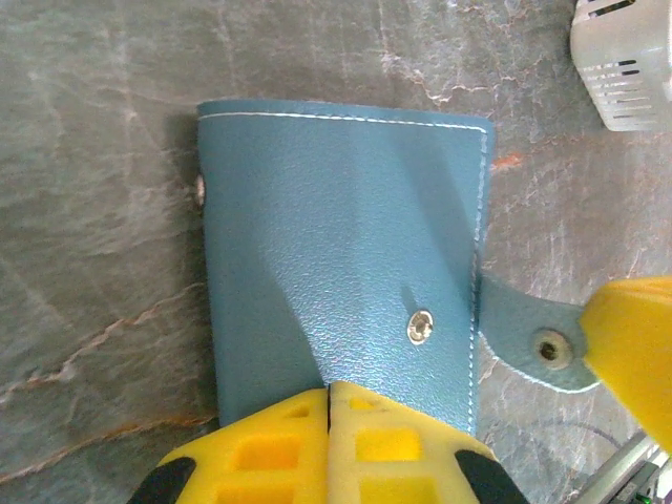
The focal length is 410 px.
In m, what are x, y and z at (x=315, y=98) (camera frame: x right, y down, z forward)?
(-0.004, -0.038, 0.102)

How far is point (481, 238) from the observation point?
4.49 inches

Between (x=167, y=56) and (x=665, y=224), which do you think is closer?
(x=167, y=56)

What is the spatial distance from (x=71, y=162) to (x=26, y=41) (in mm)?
19

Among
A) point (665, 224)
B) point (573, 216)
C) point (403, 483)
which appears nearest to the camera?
point (403, 483)

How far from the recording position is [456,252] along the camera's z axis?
0.11 meters

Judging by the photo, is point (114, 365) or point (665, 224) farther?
point (665, 224)

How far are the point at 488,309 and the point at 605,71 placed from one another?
6.07 inches

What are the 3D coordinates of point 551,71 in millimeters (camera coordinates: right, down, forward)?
(102, -83, 189)

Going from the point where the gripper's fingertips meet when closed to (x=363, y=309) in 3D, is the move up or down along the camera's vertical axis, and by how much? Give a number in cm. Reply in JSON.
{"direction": "up", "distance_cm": 2.2}

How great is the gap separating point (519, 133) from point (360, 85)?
9.5cm

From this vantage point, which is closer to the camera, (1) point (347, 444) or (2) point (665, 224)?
(1) point (347, 444)

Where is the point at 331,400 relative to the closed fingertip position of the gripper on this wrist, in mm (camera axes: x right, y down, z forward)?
(-1, -6, -13)

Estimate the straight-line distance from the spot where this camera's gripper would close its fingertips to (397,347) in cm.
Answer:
2.1

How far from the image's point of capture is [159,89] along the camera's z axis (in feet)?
0.26

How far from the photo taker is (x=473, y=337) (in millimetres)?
116

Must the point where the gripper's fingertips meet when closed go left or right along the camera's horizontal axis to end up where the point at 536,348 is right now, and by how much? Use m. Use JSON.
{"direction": "right", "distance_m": 0.048}

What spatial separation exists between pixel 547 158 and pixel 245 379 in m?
0.18

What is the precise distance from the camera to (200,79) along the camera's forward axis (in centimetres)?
8.3

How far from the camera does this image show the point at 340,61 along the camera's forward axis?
0.11m

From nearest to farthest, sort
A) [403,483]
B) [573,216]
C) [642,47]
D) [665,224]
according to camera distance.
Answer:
1. [403,483]
2. [642,47]
3. [573,216]
4. [665,224]

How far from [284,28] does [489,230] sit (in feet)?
0.36

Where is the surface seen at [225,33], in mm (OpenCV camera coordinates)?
(-22, -46, 85)

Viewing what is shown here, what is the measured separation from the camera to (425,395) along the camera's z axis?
0.11 meters

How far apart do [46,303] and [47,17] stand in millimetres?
47

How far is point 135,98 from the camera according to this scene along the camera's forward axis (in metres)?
0.07

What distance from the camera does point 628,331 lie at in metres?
0.08
